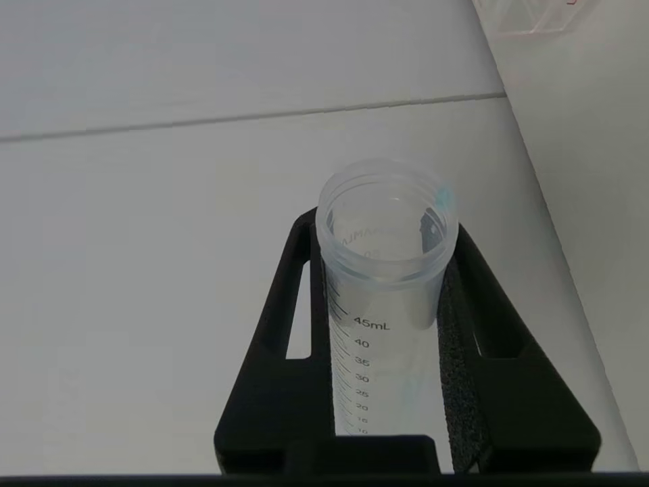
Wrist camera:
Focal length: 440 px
**Please tell me whether the spot at pixel (43, 183) or the spot at pixel (627, 88) is farther from the camera.**
spot at pixel (43, 183)

**Is the spot at pixel (20, 392) further away from the camera than the spot at pixel (509, 93)? (Y/N)**
N

**From where this photo was taken, how far away is the spot at pixel (145, 158)? I need it in mm.**
384

**Estimate the distance from the camera to the spot at pixel (572, 302). I need it in mm.**
362

